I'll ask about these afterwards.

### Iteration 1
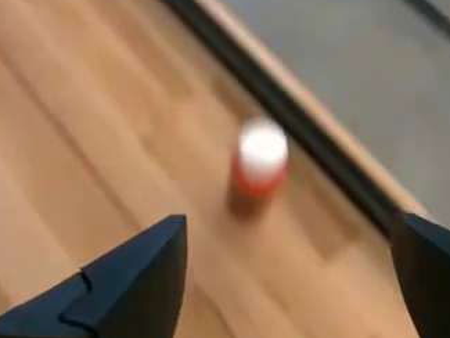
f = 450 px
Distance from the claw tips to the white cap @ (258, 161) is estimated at 13.9 centimetres.

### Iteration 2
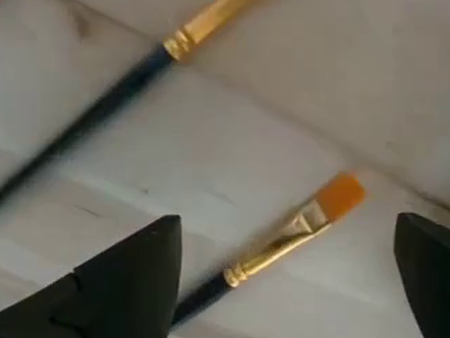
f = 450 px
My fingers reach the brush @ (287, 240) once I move 0.2 centimetres to the left, 0.9 centimetres down and 1.2 centimetres forward.

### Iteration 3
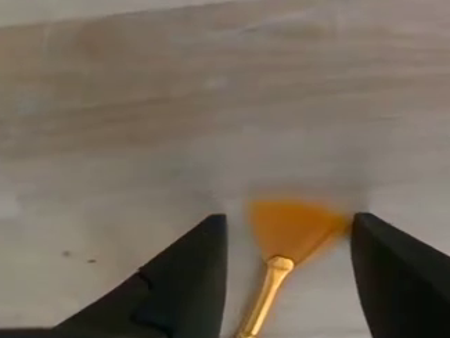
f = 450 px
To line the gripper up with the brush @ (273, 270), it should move 0.6 centimetres to the left and 0.9 centimetres down.
